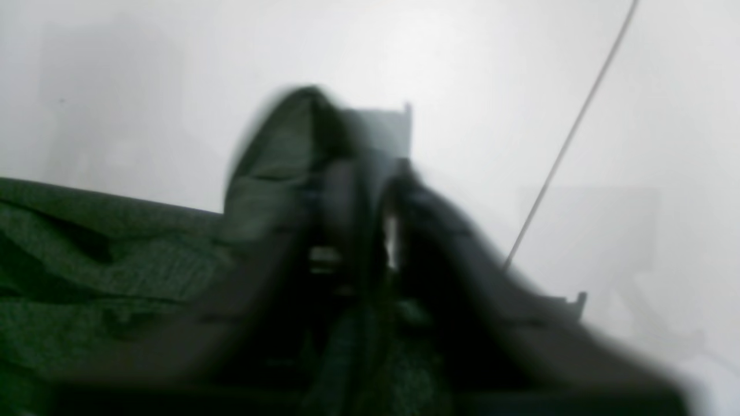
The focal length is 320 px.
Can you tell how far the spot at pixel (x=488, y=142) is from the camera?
11.3 centimeters
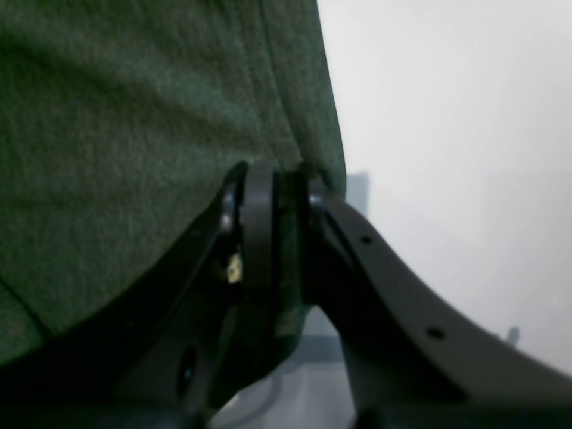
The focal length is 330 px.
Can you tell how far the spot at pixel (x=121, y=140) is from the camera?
11.8 centimeters
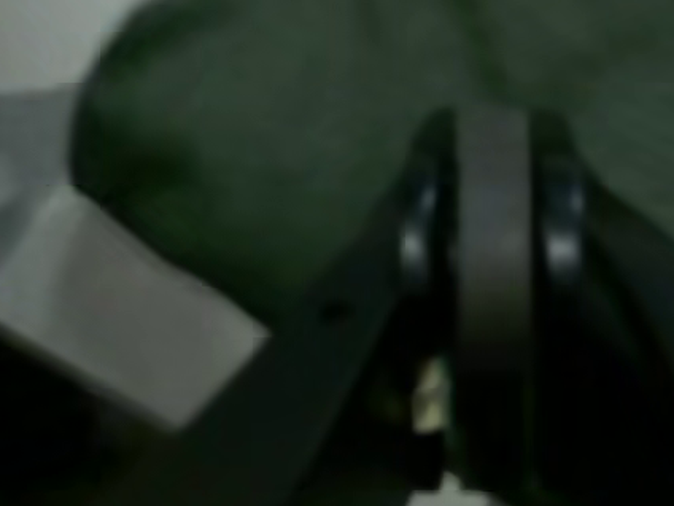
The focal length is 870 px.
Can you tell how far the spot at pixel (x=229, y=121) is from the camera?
24.7 centimeters
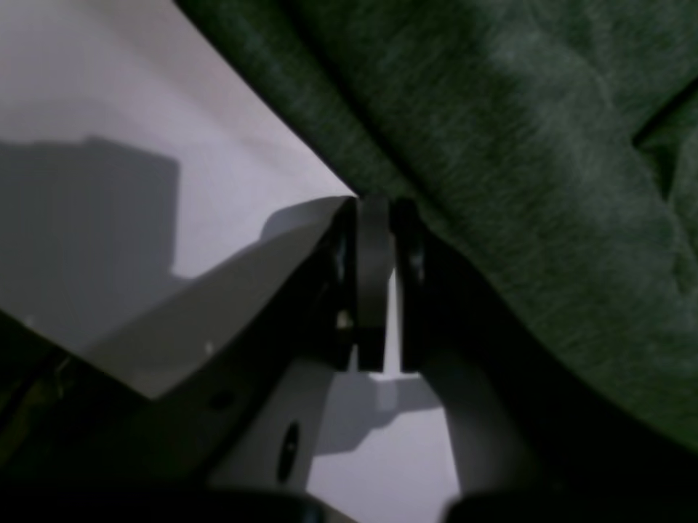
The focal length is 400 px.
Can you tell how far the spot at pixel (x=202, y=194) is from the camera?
9.9 centimeters
